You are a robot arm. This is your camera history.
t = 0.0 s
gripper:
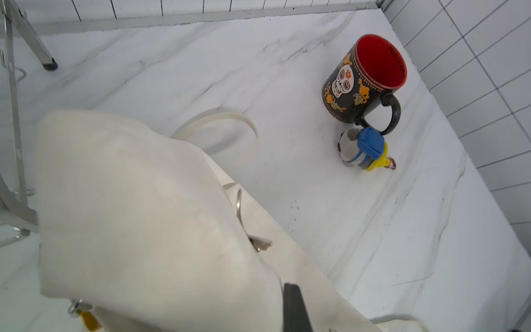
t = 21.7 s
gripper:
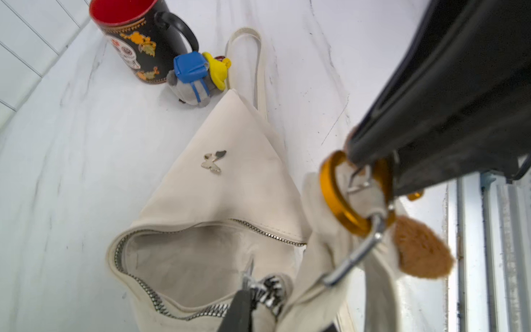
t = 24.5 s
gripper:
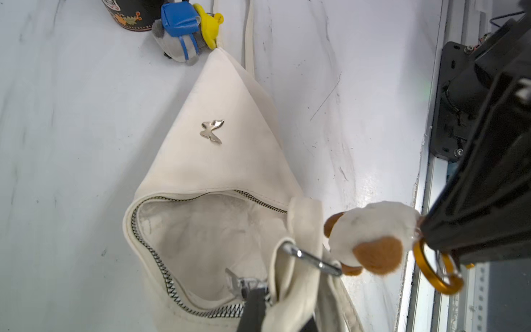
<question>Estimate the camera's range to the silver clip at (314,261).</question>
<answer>8.7 centimetres</answer>
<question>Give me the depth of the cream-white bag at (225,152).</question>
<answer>28.8 centimetres</answer>
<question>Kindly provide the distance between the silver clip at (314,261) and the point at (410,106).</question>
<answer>36.9 centimetres</answer>
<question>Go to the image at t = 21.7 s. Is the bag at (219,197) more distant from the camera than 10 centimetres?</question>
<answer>Yes</answer>
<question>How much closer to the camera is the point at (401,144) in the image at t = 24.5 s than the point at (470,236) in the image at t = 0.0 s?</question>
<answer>14.5 centimetres</answer>
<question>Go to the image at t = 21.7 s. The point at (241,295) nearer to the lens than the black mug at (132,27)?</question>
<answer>Yes</answer>
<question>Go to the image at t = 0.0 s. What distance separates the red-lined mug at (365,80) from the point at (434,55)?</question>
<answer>36.4 centimetres</answer>
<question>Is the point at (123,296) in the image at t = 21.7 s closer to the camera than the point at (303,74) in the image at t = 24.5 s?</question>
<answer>Yes</answer>
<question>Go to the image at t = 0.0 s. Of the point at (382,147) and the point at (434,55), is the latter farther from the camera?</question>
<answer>Yes</answer>
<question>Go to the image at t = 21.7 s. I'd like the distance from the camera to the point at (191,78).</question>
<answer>33.4 centimetres</answer>
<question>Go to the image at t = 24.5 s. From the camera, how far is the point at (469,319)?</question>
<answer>31.1 centimetres</answer>
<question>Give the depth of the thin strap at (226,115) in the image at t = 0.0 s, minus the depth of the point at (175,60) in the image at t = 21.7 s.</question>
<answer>5.3 centimetres</answer>
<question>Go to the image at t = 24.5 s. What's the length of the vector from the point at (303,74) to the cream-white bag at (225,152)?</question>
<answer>17.7 centimetres</answer>
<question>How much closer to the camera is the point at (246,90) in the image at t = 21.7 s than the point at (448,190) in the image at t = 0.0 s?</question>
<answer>13.1 centimetres</answer>
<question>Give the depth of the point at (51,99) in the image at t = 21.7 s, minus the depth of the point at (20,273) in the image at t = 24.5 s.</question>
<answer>12.5 centimetres</answer>
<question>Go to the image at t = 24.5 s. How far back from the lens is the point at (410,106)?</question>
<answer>37.2 centimetres</answer>
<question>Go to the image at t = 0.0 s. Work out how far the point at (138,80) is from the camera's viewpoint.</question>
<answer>36.0 centimetres</answer>
